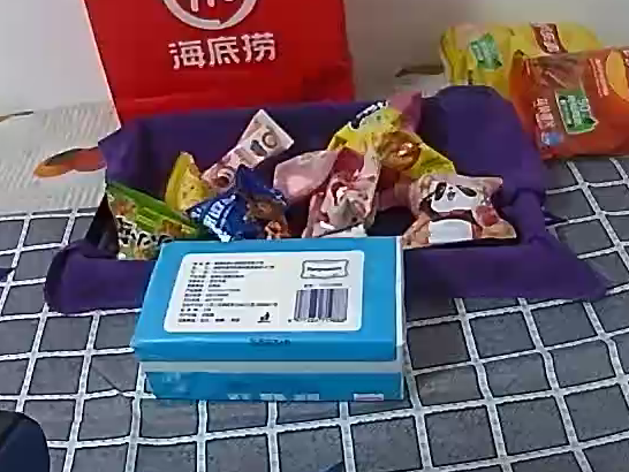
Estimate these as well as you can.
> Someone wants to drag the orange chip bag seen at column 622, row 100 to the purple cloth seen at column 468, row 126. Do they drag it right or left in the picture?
left
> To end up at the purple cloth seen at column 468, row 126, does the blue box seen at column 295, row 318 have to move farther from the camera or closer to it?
farther
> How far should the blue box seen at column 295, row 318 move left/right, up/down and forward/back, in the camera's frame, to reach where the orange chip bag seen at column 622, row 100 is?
right by 10.5 inches / up by 6.2 inches / forward by 7.4 inches
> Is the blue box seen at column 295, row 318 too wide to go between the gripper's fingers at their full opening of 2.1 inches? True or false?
true
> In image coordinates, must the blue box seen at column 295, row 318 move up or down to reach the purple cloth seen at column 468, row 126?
up
